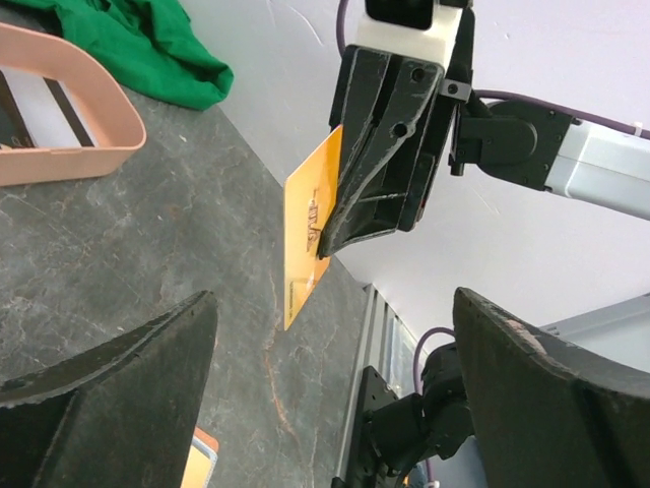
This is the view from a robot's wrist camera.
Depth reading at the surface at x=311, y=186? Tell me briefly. 18.1 centimeters or so.
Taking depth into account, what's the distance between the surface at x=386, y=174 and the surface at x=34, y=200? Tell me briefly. Best guess: 23.0 centimeters.
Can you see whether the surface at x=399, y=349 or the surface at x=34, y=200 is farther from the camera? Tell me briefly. It's the surface at x=399, y=349.
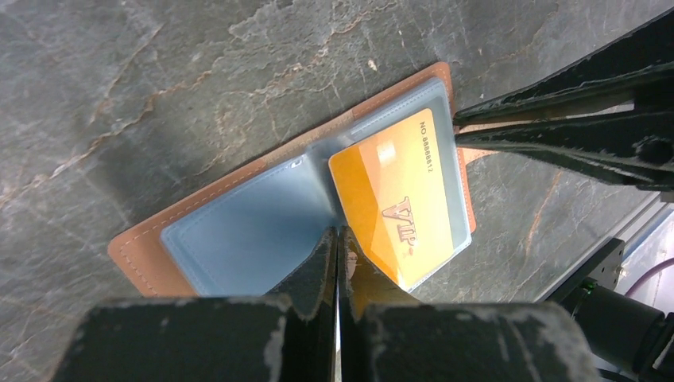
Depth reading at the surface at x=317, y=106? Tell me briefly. 13.8 centimeters or so.
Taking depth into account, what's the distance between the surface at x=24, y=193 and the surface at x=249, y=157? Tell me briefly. Best guess: 6.5 centimeters.
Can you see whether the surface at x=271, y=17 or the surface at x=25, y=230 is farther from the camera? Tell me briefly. It's the surface at x=271, y=17.
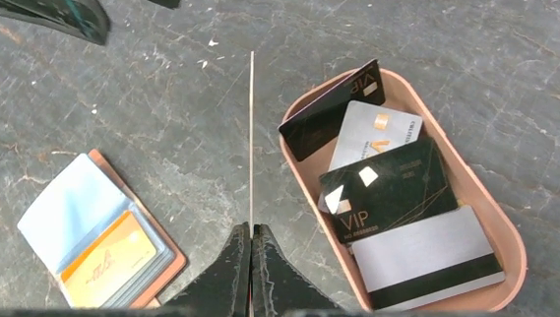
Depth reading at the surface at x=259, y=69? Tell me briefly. 40.6 centimeters or so.
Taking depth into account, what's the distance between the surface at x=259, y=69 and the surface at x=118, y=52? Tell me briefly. Best guess: 17.2 centimeters.
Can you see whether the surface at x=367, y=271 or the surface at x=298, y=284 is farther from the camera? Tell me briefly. It's the surface at x=367, y=271.
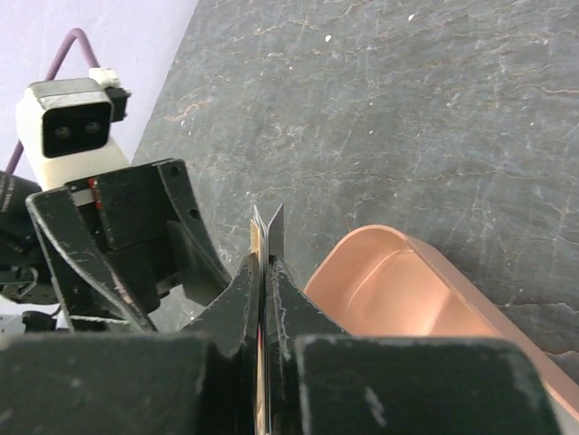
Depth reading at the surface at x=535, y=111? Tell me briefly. 22.9 centimeters or so.
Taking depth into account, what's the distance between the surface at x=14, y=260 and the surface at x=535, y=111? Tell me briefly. Best guess: 37.3 centimeters.
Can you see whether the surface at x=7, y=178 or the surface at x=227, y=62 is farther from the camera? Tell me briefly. It's the surface at x=227, y=62.
